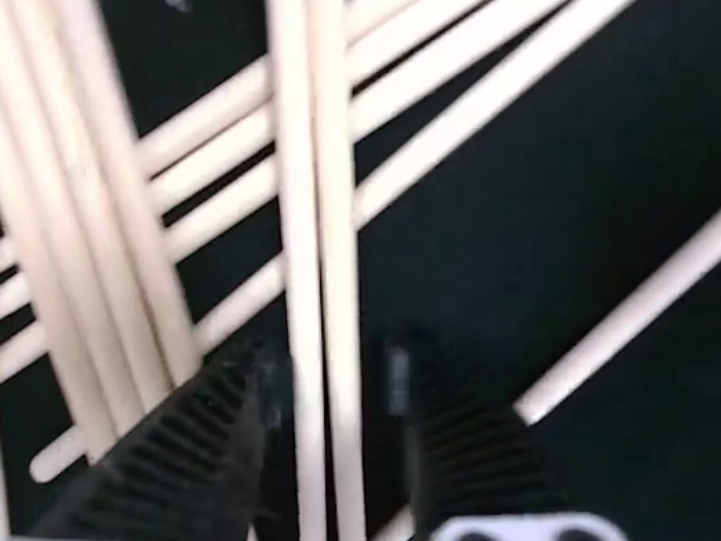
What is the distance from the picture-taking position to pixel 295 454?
0.135 m

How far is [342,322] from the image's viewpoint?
0.119 metres

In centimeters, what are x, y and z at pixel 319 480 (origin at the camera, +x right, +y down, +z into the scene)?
(-0.9, 4.5, 13.4)

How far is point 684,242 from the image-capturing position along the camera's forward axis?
0.119 meters

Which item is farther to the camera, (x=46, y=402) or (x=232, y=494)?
(x=46, y=402)

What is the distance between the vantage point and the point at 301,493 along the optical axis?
13.5cm

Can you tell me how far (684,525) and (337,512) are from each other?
0.079 metres

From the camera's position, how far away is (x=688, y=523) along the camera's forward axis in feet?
0.479

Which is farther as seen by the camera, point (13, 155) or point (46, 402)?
point (46, 402)

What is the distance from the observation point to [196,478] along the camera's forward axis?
0.093 m

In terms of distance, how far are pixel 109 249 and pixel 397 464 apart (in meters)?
0.075

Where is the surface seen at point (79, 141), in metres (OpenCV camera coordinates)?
(-0.047, -0.021, 0.103)

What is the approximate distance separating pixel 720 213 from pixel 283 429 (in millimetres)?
94

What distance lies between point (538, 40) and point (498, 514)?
7.3 centimetres

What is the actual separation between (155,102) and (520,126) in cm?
6.2

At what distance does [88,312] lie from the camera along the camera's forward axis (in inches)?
4.50

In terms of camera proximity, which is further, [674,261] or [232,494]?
[674,261]

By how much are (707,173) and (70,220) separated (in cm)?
11.3

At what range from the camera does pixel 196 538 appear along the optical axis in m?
0.083

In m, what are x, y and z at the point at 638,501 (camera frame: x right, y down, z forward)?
(0.062, 0.051, 0.143)

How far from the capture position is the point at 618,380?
0.428ft
